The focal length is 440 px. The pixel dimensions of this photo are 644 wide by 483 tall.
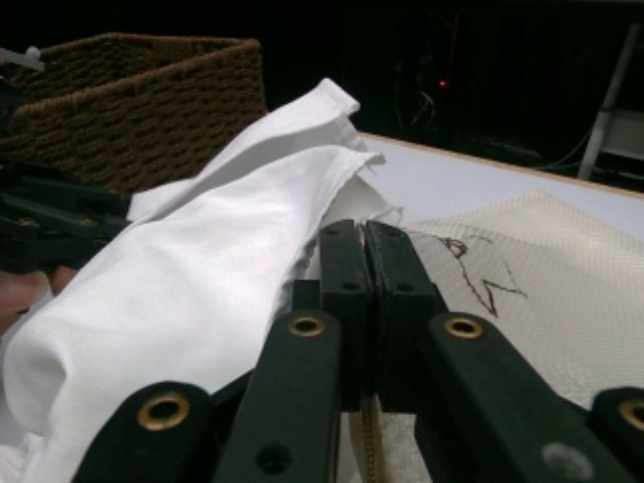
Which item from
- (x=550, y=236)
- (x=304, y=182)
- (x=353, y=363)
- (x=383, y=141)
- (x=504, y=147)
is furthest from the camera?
(x=504, y=147)

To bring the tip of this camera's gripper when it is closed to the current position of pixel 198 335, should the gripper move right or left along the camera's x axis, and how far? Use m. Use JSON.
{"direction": "left", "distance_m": 0.041}

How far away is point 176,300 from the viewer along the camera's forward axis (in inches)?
4.88

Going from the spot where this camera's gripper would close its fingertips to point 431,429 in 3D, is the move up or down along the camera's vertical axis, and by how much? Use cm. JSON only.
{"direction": "down", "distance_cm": 2.3}

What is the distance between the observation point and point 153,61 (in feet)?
1.797

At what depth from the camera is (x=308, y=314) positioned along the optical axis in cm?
7.4

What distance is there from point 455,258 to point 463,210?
87mm

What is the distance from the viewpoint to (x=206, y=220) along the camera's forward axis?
0.489 ft

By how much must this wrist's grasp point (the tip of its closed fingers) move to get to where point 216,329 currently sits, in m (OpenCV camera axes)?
(-0.037, 0.015, 0.004)

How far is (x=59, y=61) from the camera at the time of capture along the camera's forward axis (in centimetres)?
52.8

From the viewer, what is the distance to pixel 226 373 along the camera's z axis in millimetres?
108

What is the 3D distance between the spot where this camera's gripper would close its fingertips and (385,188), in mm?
322

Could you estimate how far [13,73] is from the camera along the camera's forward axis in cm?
49.5

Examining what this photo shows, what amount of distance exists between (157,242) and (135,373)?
48 mm

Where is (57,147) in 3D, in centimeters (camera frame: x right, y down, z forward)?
(-19.2, -6.8, 31.4)

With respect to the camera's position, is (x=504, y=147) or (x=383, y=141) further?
(x=504, y=147)

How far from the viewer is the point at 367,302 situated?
79 mm

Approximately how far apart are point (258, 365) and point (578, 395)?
0.732 feet

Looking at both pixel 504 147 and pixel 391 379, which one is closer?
pixel 391 379

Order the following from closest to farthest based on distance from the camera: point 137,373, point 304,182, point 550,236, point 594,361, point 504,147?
point 137,373 → point 304,182 → point 594,361 → point 550,236 → point 504,147

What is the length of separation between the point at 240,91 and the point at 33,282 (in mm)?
318

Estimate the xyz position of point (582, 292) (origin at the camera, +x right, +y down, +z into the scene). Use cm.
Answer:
(17.0, 3.4, 28.4)

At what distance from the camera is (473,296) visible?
0.929 feet

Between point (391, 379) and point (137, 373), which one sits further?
point (137, 373)

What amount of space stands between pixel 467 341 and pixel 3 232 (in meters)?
0.173

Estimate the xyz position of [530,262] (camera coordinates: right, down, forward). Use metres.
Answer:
(0.148, 0.015, 0.311)

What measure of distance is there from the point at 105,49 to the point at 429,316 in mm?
633
